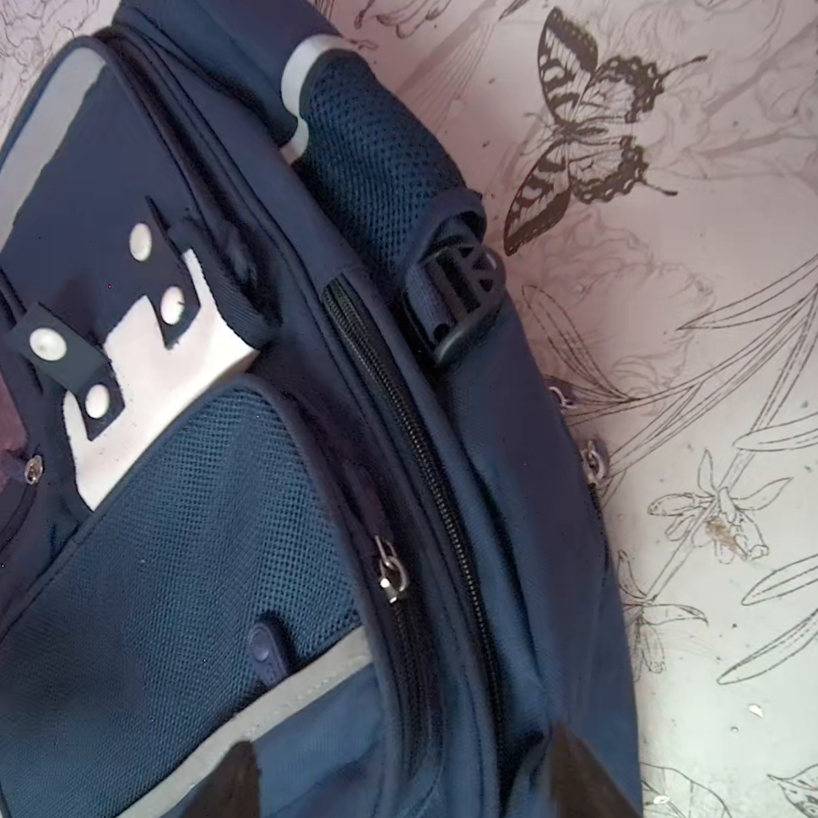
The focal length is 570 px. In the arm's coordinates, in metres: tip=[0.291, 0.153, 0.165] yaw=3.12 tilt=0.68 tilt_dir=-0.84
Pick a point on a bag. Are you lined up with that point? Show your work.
Bag: pixel (269, 506)
Where the gripper would land if it went straight down: (525, 643)
Gap right in the picture: about -0.081 m
Gap up in the picture: about 0.034 m
Picture right, in the arm's axes = (cos(yaw), sin(yaw)) = (cos(3.12), sin(3.12)) = (-1.000, 0.022)
Picture up, in the arm's axes = (-sin(yaw), cos(yaw)) = (-0.022, -1.000)
Move = gap right * picture right + gap up * picture up = -0.081 * (-1.000, 0.022) + 0.034 * (-0.022, -1.000) = (0.080, -0.036) m
Target = tip + move = (0.291, 0.153) + (0.080, -0.036) = (0.371, 0.117) m
Distance to move = sqrt(0.080^2 + (-0.036)^2) = 0.088 m
Lined up (within 0.02 m)? 0.088 >= 0.02, so no
